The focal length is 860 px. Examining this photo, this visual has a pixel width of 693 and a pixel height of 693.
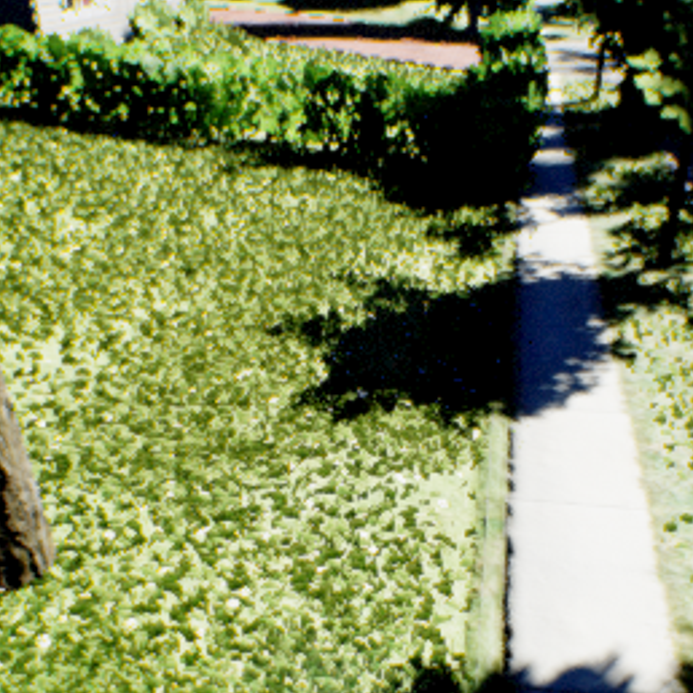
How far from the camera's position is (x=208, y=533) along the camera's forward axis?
21.6ft

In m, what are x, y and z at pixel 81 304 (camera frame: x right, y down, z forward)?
(-3.05, -0.39, 10.26)

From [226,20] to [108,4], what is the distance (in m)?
12.5

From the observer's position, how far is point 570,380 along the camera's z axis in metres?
9.47

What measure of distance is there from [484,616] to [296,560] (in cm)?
149

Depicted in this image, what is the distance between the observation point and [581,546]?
6.69 metres

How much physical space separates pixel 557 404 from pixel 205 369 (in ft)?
12.2

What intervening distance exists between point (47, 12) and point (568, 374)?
58.0ft

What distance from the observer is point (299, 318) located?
35.0 ft

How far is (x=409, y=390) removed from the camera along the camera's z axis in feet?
30.2

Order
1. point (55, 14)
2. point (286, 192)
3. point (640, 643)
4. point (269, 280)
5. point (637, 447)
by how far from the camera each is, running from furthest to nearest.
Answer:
point (55, 14)
point (286, 192)
point (269, 280)
point (637, 447)
point (640, 643)

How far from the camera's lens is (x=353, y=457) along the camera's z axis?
7.88 meters

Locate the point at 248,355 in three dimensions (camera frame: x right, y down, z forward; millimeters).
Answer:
(-1054, 177, 9513)

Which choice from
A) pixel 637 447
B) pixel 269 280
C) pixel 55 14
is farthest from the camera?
pixel 55 14

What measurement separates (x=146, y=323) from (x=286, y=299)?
6.36ft

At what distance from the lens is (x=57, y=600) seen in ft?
19.0

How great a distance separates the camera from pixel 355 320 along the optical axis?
10.7 metres

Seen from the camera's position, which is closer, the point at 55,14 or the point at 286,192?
the point at 286,192

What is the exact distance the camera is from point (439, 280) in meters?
12.3

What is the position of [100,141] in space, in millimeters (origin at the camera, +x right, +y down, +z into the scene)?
(-4529, -3618, 16970)

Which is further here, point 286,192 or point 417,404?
point 286,192

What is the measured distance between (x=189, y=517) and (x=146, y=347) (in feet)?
10.5
